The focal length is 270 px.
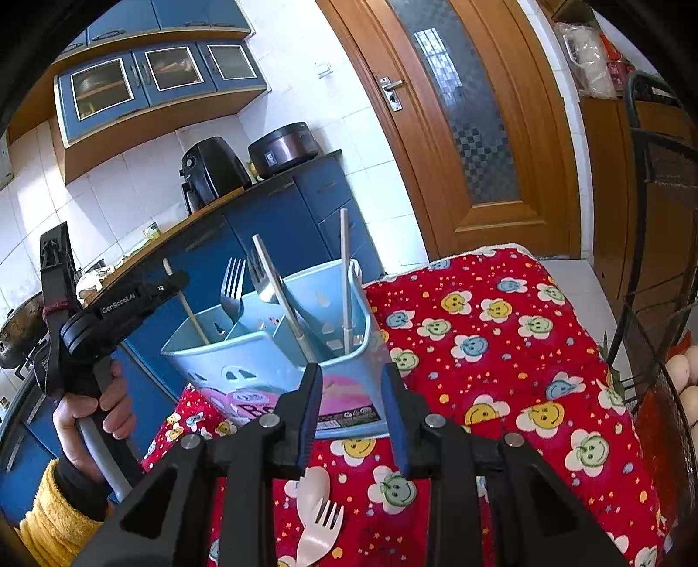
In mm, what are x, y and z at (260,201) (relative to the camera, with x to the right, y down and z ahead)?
(-310, -351, 843)

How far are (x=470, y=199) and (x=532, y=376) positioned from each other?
1172 mm

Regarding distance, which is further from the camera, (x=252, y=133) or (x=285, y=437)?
(x=252, y=133)

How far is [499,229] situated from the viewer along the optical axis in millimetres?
1134

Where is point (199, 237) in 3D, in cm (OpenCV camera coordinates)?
(-42.5, -18.4, 65.3)

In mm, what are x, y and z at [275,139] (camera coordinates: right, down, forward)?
(-331, -727, 999)

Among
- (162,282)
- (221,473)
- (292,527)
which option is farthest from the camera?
(162,282)

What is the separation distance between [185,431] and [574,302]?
4.298ft

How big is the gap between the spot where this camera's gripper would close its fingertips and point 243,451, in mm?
73

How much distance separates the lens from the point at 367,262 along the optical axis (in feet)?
4.733

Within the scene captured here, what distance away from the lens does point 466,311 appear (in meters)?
0.290

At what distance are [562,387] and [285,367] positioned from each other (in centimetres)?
22.1

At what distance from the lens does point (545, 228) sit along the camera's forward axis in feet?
3.311

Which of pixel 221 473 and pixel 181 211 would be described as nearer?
pixel 221 473

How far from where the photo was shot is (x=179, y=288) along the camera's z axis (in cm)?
22.5

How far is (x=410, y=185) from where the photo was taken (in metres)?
1.205

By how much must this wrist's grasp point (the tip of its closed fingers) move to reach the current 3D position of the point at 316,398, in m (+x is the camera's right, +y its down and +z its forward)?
(-0.015, 0.002, -0.026)

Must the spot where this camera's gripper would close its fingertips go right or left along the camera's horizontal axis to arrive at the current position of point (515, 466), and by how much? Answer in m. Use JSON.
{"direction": "right", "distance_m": 0.046}

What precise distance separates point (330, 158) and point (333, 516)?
53.69 inches

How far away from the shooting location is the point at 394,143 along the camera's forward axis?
1094 millimetres

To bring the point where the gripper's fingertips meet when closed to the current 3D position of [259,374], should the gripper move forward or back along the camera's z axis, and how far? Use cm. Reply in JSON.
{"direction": "forward", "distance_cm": 4.6}

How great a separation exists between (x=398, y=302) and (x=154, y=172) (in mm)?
1263

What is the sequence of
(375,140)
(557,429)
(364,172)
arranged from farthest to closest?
1. (364,172)
2. (375,140)
3. (557,429)

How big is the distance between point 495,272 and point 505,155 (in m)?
0.993

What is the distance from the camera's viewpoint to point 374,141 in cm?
112.9

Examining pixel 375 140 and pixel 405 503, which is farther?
pixel 375 140

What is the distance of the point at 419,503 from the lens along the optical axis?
0.470 feet
